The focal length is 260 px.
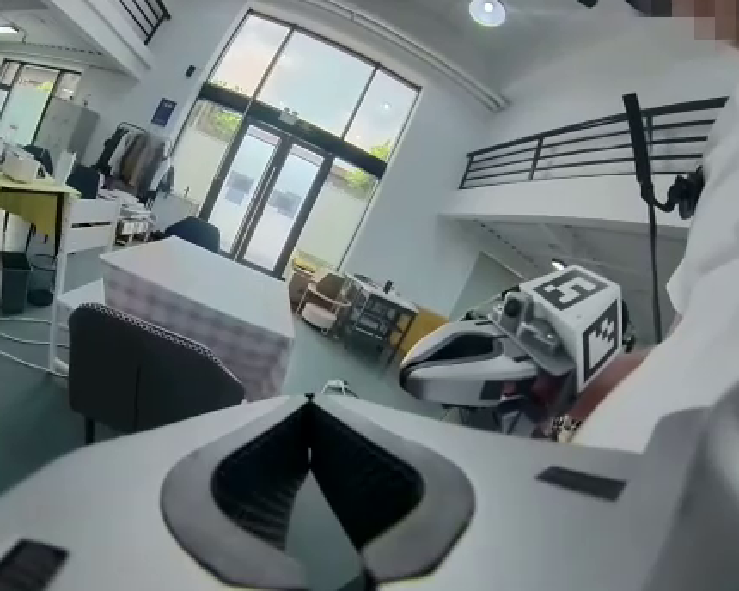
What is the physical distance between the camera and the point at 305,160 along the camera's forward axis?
3.89 m

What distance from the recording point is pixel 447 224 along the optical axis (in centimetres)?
468.8

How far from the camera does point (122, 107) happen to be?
7.602 feet

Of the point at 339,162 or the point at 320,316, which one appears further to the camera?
the point at 339,162

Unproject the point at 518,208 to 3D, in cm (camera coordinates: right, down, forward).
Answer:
(194.5, -106.4, 314.1)

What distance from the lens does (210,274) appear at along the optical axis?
940 millimetres

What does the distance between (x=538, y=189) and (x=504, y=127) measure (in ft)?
6.07

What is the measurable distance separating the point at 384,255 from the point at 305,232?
1.41 meters

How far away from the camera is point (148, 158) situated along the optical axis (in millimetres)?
2543

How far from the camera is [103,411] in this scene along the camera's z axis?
0.38 metres

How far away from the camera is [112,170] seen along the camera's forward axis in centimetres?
228.3

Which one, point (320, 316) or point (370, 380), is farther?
point (320, 316)

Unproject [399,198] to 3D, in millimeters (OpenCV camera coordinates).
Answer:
(551, -1644, 4308)

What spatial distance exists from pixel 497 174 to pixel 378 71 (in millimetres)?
2799

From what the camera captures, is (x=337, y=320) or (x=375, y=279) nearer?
(x=337, y=320)

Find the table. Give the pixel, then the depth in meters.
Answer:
(200, 298), 0.701 meters

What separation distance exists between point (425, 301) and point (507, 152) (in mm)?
2910

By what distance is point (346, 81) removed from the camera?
3.70 meters
